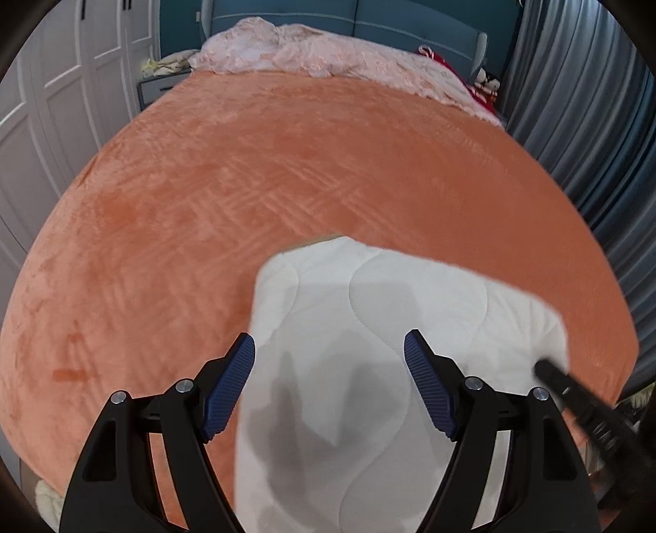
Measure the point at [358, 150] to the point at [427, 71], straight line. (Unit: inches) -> Approximately 41.9in.
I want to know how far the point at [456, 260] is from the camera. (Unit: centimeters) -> Approximately 35.5cm.
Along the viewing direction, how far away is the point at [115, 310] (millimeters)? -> Approximately 224mm.
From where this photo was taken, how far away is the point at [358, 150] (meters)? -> Approximately 0.500m.
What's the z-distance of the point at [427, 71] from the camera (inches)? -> Approximately 38.9in.
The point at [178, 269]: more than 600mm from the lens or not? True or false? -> False.
